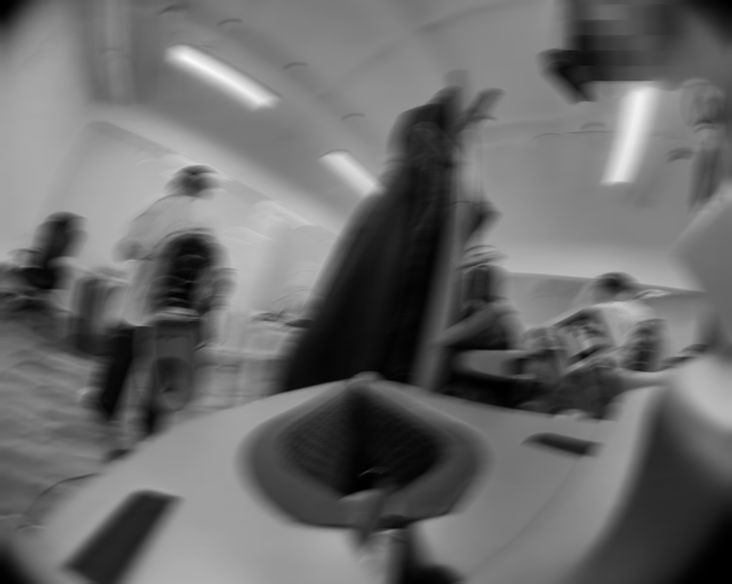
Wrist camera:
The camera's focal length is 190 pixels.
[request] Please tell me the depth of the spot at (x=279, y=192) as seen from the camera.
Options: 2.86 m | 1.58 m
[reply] 2.86 m
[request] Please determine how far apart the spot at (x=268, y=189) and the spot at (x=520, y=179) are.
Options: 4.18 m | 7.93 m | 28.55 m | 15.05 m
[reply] 4.18 m
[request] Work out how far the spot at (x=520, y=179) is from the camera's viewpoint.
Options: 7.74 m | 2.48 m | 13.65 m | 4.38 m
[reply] 2.48 m
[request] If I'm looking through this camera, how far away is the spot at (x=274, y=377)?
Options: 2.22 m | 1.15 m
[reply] 2.22 m
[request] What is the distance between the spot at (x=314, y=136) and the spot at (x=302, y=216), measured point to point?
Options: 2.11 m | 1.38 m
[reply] 1.38 m
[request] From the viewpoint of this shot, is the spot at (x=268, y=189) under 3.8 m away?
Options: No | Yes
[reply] Yes
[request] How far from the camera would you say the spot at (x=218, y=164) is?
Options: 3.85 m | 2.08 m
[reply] 2.08 m
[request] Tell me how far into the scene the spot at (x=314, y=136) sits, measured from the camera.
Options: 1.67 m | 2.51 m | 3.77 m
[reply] 2.51 m
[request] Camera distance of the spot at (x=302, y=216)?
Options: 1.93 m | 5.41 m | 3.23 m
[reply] 3.23 m
